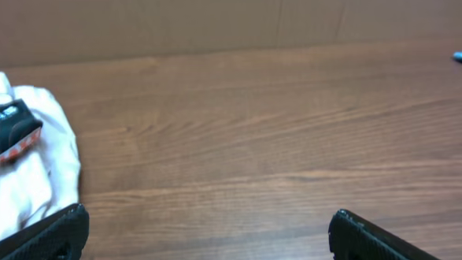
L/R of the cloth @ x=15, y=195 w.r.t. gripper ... left
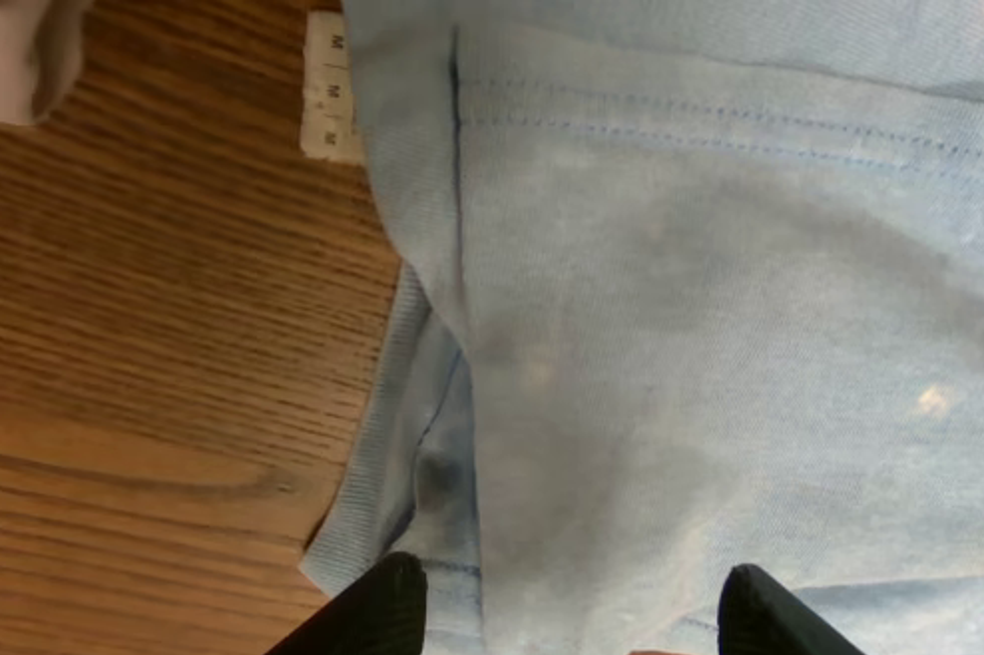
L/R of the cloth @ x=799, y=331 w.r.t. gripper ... right
